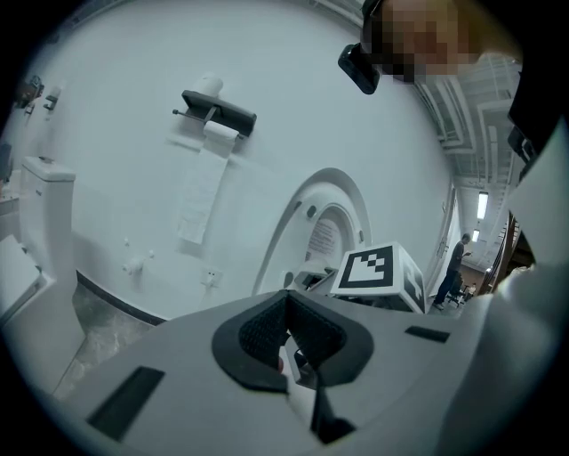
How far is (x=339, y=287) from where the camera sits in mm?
122

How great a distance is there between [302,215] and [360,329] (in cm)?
28.6

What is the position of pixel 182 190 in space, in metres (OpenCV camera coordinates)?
(-0.379, -0.138, 0.410)

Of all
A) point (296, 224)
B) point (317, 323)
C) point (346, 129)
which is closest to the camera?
point (317, 323)

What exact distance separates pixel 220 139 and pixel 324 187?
37.7cm

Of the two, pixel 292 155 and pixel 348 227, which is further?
pixel 292 155

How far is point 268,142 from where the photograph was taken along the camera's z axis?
473mm

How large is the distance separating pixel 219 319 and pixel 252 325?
0.063ft

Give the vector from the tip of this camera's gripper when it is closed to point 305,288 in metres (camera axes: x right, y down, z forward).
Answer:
(0.022, 0.039, 0.083)

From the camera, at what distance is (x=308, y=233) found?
0.328m

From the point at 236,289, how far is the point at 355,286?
0.567 metres

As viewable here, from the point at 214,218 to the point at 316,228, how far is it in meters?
0.369

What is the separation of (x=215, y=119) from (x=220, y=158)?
178 mm

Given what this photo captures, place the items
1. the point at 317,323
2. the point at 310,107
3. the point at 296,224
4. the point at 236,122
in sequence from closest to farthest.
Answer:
1. the point at 317,323
2. the point at 296,224
3. the point at 236,122
4. the point at 310,107

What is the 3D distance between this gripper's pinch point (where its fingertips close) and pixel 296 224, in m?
0.214

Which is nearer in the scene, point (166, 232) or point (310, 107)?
point (166, 232)

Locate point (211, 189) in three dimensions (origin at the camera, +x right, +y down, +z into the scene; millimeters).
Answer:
(-250, -129, 404)

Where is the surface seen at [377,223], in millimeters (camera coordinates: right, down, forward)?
(573, -24, 745)

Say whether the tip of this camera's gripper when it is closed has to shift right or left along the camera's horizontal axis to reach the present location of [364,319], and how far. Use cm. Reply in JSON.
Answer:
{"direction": "right", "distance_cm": 3.8}

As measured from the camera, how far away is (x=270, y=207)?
526 mm

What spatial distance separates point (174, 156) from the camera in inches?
14.73

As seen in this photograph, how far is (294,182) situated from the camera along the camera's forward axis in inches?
21.08

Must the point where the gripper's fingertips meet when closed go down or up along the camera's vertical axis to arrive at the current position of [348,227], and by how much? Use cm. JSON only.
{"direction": "up", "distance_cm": 5.4}

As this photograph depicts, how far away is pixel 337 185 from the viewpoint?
1.484 feet

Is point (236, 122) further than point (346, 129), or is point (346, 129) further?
point (346, 129)

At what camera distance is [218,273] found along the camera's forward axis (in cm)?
51.2

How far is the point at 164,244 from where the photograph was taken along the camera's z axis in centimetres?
42.3
